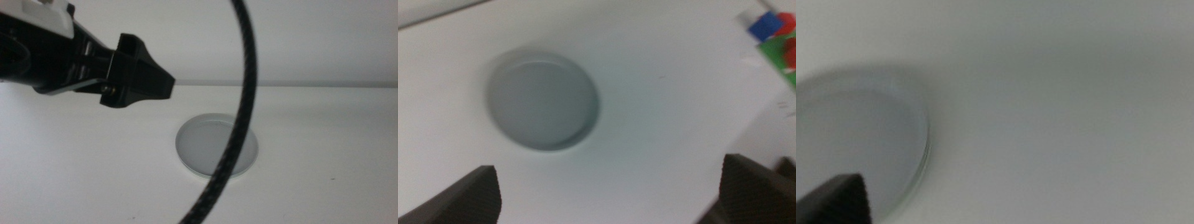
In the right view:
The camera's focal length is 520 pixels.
Please determine how far apart point 846,168 and the bowl near 820,152 are. Reply in plain English.
Answer:
3.6 cm or so.
From the camera's point of view, is point 1163,208 or the bowl near 820,152 farther away? Reply in plain English.
Answer:
The bowl near 820,152 sits farther back.
which of point 905,116 and point 1106,210 does the camera see from farther away
Reply in plain English.
Answer:
I think point 905,116.
Estimate the camera's range to point 1091,166. Reply in plain English.
Answer:
About 47.2 cm from the camera.
Point 1106,210 is how far from point 1026,111? Reply in plain English.
Answer:
Approximately 13.3 cm.
For this image, determine the depth of point 846,168. Reply in plain English.
Answer:
50.4 cm or so.
Checking: how far is point 1026,111 from my camera right now? Reply in plain English.
Answer:
52.2 cm, roughly.
